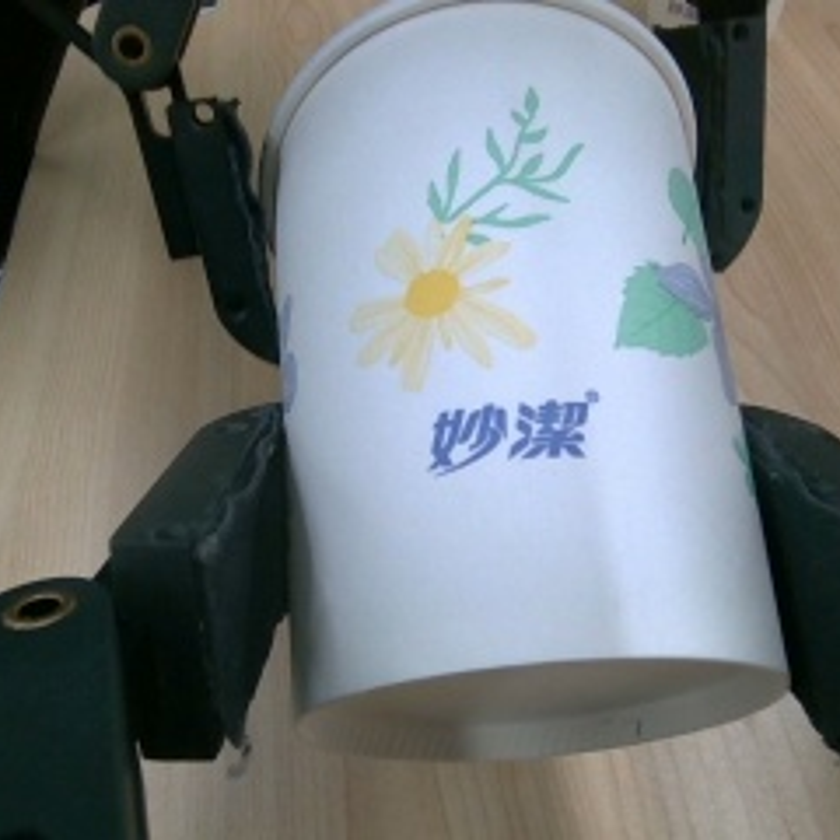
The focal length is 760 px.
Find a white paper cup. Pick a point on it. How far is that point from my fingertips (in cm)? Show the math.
Where the fingertips would meet: pixel (503, 463), depth: about 11.2 cm
White paper cup: pixel (533, 603), depth: about 6.3 cm
Ahead = object depth - fingertip depth = 6.3 - 11.2 = -4.9 cm
Right of the fingertips: about -0.1 cm
Down from the fingertips: about 0.9 cm
Straight-line distance = sqrt(ahead^2 + right^2 + down^2) = sqrt((-4.9)^2 + (-0.1)^2 + 0.9^2) = 5.0 cm
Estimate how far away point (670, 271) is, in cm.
7.8
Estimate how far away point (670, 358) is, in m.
0.074
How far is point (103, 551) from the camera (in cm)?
21.4
